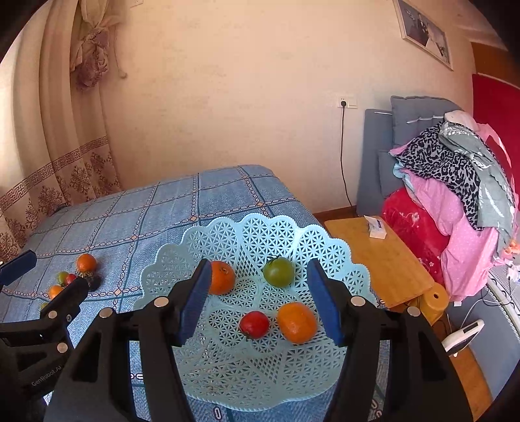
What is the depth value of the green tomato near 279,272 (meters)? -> 0.205 meters
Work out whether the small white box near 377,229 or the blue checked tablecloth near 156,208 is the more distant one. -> the small white box
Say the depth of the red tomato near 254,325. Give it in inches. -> 6.2 inches
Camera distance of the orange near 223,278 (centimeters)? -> 20.2 centimeters
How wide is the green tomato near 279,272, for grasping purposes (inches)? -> 1.5 inches
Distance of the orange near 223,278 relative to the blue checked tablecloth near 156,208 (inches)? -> 11.7 inches
